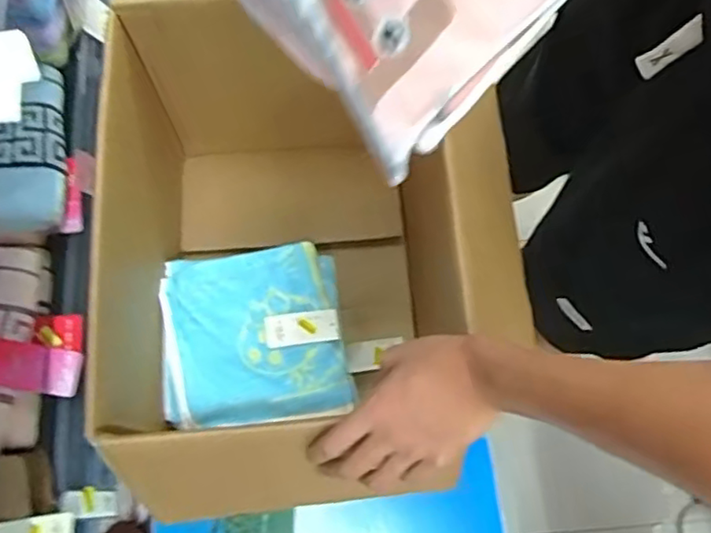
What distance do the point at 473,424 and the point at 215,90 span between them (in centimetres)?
56.2

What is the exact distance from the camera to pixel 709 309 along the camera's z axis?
0.497 metres

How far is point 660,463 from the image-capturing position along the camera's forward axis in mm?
305

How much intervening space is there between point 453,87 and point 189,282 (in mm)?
420

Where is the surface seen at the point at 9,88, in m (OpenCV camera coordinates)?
(-0.239, -0.123, 0.436)

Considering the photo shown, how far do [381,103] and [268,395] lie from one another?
400mm

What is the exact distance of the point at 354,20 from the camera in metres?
0.348

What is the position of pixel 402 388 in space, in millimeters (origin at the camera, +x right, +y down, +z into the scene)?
(35, 92, 474)

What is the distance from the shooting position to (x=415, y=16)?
0.358 meters

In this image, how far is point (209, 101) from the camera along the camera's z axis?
837 mm

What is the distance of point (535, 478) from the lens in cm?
131.3

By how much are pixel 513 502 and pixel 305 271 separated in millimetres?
830

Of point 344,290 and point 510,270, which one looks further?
point 344,290

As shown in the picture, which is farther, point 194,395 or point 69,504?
point 194,395

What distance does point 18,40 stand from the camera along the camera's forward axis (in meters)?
0.457

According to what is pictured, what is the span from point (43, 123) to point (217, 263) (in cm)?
22.3

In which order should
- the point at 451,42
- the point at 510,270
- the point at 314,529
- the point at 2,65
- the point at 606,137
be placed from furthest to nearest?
the point at 314,529 → the point at 510,270 → the point at 606,137 → the point at 2,65 → the point at 451,42

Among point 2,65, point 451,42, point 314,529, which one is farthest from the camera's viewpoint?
point 314,529

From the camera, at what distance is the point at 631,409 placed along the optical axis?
0.331 metres

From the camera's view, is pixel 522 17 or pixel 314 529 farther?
pixel 314 529

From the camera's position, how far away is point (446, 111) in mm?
392

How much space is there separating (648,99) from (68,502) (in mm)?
597

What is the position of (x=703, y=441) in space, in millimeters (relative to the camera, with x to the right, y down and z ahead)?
(158, 80, 287)
